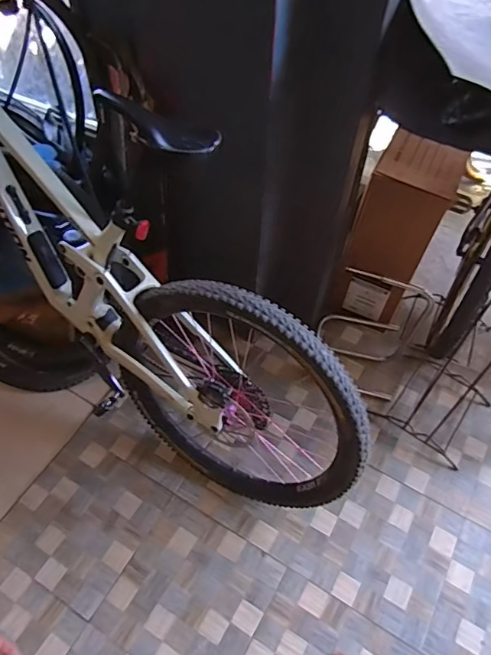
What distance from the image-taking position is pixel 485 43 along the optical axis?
1118 millimetres

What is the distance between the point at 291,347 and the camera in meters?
1.005

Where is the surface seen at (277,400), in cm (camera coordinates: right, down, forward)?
(10.8, 24.9, 165.8)

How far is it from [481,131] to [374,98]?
0.319m

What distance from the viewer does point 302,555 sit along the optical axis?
4.520 feet

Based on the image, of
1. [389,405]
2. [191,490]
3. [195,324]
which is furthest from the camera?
[389,405]

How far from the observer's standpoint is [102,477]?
149.5 cm

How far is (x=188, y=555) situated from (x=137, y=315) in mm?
717

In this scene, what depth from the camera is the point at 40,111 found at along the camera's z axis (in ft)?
5.154

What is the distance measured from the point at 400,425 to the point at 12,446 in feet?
4.106

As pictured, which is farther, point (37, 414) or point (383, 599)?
point (37, 414)

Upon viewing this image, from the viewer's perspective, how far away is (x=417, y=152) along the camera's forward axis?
1.526 metres

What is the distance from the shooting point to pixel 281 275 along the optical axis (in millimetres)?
1479

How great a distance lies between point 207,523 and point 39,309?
2.742 feet

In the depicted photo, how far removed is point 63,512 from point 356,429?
0.920 metres

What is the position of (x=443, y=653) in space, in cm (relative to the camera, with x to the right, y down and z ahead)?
(51.1, 84.3, 125.6)

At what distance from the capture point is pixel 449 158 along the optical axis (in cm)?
151.9

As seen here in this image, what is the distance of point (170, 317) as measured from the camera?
1203mm

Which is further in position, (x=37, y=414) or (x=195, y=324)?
(x=37, y=414)

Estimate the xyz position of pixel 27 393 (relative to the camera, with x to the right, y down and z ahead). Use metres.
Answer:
(-0.741, 0.225, 1.656)

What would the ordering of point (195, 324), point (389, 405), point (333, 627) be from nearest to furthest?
1. point (195, 324)
2. point (333, 627)
3. point (389, 405)

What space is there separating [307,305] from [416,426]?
56.5 cm

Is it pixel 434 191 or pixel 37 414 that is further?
pixel 37 414
